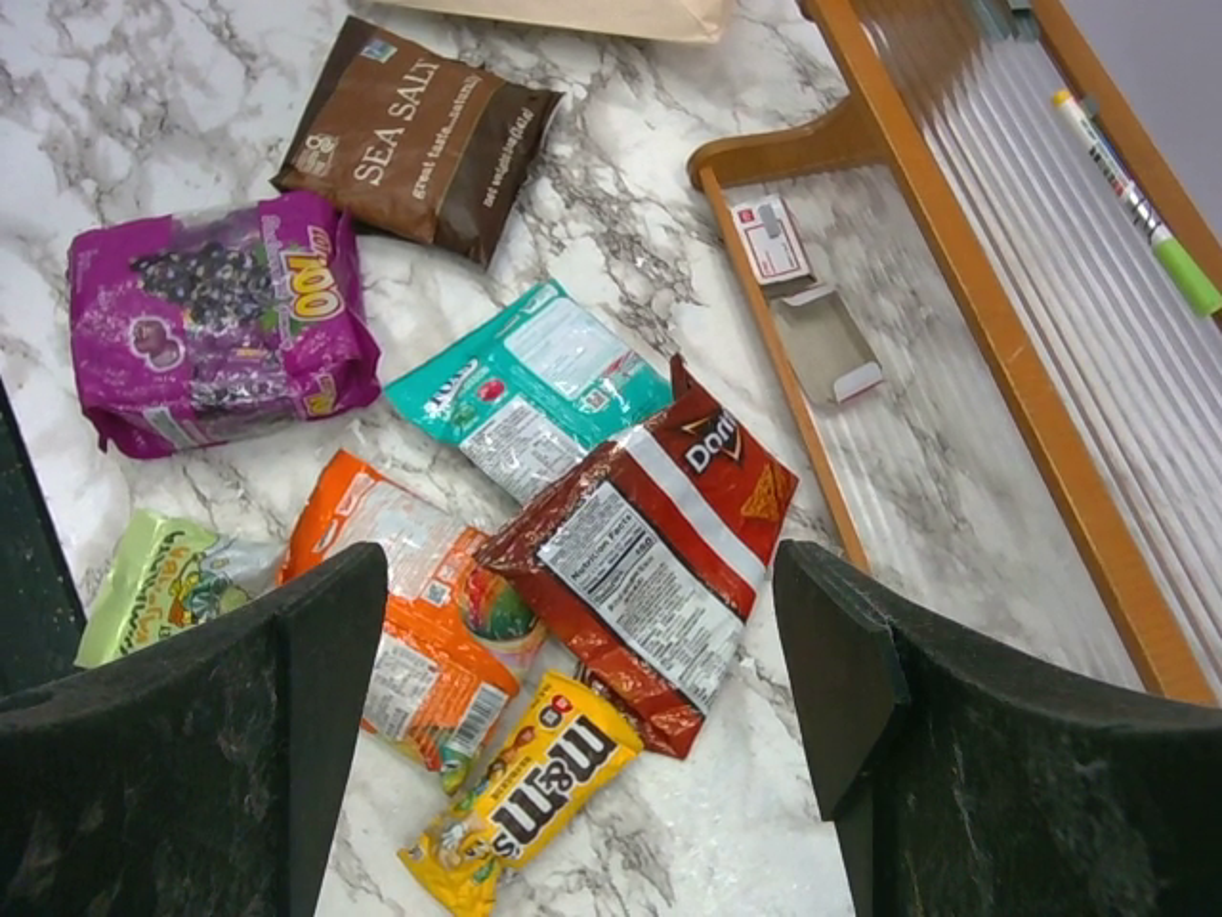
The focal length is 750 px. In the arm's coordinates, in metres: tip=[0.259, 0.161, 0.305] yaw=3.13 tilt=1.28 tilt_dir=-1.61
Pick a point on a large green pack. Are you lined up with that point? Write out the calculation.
Large green pack: at (541, 383)
Spot straight below the gripper: (553, 698)
Gap right in the image ≈ -0.011 m
Gap up in the image ≈ 0.181 m
Image right, in the arm's axes = (cos(yaw), sin(yaw)) = (cos(3.13), sin(3.13)) = (-1.000, 0.012)
Image up, in the arm's axes = (-sin(yaw), cos(yaw)) = (-0.012, -1.000)
Move = gap right × image right + gap up × image up = -0.011 × (-1.000, 0.012) + 0.181 × (-0.012, -1.000) = (0.009, -0.181) m
Target = tip + move = (0.259, 0.161) + (0.009, -0.181) = (0.268, -0.020) m
Length of the move = √(0.009² + (-0.181)²) = 0.181 m
Lined up (within 0.02 m)? 0.181 ≥ 0.02, so no
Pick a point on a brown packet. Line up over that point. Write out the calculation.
Brown packet: at (417, 142)
Spot straight below the gripper: (553, 698)
Gap right in the image ≈ -0.097 m
Gap up in the image ≈ 0.350 m
Image right, in the arm's axes = (cos(yaw), sin(yaw)) = (cos(3.13), sin(3.13)) = (-1.000, 0.012)
Image up, in the arm's axes = (-sin(yaw), cos(yaw)) = (-0.012, -1.000)
Move = gap right × image right + gap up × image up = -0.097 × (-1.000, 0.012) + 0.350 × (-0.012, -1.000) = (0.093, -0.351) m
Target = tip + move = (0.259, 0.161) + (0.093, -0.351) = (0.352, -0.190) m
Length of the move = √(0.093² + (-0.351)²) = 0.363 m
Lined up before the move (within 0.02 m)? 0.363 ≥ 0.02, so no
